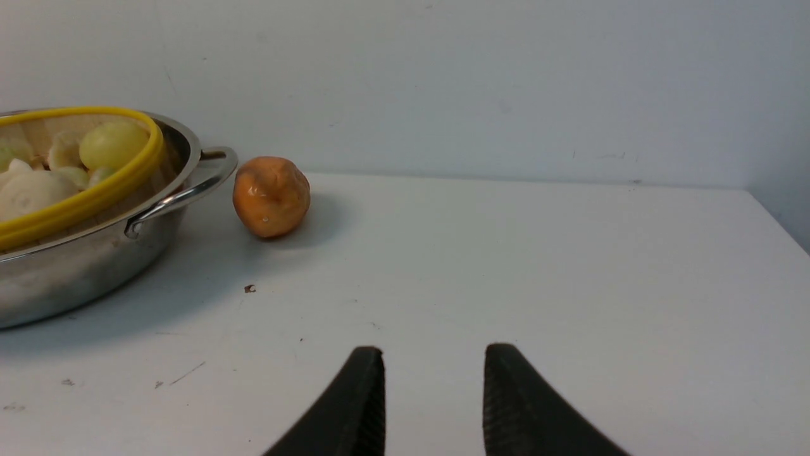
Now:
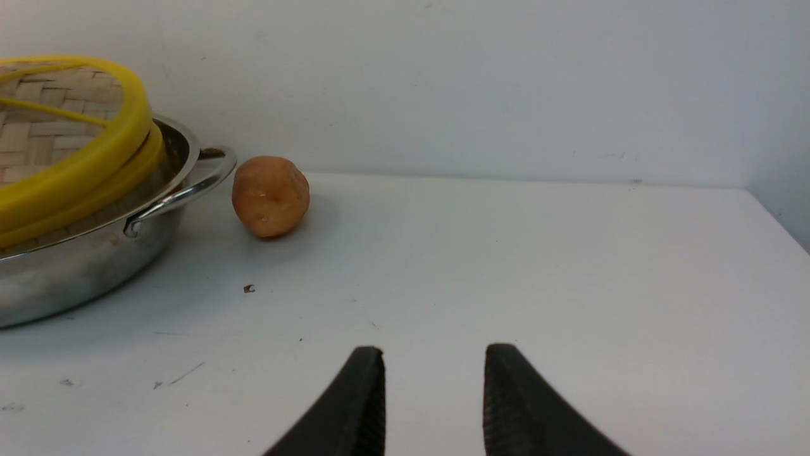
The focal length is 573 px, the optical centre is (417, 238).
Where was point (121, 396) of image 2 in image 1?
[122, 396]
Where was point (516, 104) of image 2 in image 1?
[516, 104]
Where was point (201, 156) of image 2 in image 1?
[202, 156]
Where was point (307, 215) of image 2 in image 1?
[308, 216]
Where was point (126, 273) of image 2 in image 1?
[127, 273]
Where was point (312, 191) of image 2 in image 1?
[313, 191]
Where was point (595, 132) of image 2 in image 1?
[596, 132]
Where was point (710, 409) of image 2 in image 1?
[709, 410]
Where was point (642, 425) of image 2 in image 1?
[641, 426]
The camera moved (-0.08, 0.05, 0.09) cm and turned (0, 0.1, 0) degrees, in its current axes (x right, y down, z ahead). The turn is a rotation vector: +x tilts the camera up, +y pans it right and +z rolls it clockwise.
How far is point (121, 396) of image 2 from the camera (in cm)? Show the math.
Same point in image 1: (122, 396)
Lens distortion: small
Corrected for the turn = (122, 396) rotated by (0, -0.1, 0) degrees = (121, 396)
Disparity in x = 121 - 121 = 0 px, too small to triangulate
Depth by eye ≈ 33.7 cm
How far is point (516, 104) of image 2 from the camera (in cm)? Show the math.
Same point in image 1: (516, 104)
Lens distortion: small
Corrected for the turn = (516, 104) rotated by (0, -0.1, 0) degrees = (515, 104)
Disparity in x = 515 - 516 = -1 px, too small to triangulate
Depth by eye ≈ 54.0 cm
